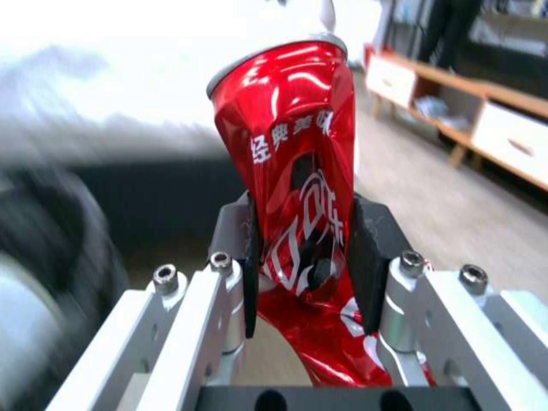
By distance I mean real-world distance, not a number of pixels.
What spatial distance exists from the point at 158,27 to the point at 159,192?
226 millimetres

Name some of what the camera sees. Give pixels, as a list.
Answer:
- crushed red drink can [297, 172]

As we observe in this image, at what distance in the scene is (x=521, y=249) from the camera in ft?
3.89

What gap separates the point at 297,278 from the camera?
12.1cm

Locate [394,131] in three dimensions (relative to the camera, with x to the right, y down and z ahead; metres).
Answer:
(0.963, -0.452, 2.261)

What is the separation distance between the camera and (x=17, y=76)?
40.2cm

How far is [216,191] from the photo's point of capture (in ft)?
2.00

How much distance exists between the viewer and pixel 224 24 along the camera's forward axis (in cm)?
51.0

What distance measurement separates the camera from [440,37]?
2350mm

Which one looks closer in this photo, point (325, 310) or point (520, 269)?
point (325, 310)

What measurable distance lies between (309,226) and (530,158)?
1768 mm

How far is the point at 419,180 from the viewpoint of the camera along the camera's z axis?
158.6 centimetres

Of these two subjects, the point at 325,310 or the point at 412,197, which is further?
the point at 412,197

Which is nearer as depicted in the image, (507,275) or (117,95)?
(117,95)

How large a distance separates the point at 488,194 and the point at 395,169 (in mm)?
503

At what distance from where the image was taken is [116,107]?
463mm

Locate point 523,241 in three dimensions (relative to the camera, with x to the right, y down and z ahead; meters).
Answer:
(1.098, 0.123, 1.233)

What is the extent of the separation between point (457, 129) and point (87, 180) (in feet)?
6.35
